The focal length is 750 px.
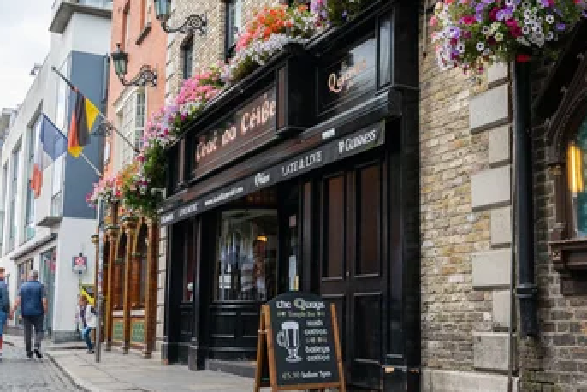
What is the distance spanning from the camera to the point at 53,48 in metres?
32.3

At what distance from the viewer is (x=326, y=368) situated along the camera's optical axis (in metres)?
7.98

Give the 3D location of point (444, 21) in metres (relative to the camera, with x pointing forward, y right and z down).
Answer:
(6.21, 1.25, -1.44)

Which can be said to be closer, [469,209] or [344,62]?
[469,209]

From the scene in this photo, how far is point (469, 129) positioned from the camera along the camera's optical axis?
7.15 m

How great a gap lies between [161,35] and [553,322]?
13.5 m

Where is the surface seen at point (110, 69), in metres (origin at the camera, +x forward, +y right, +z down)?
(25.07, -5.91, -4.09)

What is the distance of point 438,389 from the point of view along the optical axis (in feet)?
23.5

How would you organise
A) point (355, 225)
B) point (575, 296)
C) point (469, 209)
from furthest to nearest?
point (355, 225), point (469, 209), point (575, 296)

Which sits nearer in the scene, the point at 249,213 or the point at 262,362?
the point at 262,362

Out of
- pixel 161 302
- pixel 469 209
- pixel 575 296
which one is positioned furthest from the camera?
pixel 161 302

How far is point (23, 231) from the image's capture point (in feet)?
120

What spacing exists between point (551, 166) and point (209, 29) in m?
9.69

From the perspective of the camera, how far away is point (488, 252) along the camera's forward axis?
22.1 feet

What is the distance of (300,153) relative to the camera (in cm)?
941

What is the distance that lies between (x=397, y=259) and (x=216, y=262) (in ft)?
19.8

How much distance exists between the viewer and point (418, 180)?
310 inches

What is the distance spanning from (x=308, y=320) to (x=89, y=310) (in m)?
16.2

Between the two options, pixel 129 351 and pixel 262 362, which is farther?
pixel 129 351

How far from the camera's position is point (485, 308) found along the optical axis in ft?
22.2

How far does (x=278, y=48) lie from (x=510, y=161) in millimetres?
4367

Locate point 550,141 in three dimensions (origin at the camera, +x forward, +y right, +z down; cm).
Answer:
(605, 211, -45)

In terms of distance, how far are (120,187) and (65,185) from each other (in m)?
11.8
